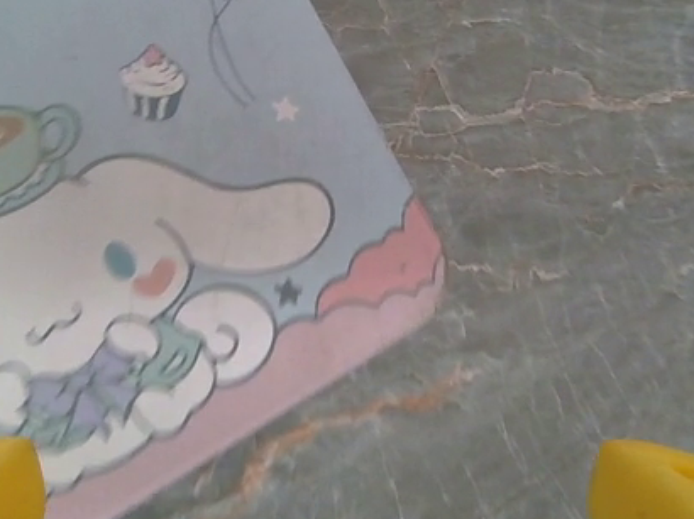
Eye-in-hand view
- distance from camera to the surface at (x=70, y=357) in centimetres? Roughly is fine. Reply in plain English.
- I'd estimate 13 cm.
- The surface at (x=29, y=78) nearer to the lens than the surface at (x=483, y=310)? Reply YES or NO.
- YES.
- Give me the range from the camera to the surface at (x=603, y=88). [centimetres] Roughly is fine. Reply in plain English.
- Somewhere near 27 cm.
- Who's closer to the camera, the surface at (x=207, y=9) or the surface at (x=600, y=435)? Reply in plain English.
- The nearer one is the surface at (x=207, y=9).
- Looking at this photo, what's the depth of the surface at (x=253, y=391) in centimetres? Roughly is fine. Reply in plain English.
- The depth is 14 cm.
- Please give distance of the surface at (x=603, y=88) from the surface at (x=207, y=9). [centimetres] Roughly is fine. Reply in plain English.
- About 18 cm.
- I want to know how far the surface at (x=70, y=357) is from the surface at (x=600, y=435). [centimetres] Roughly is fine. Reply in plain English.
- Roughly 20 cm.
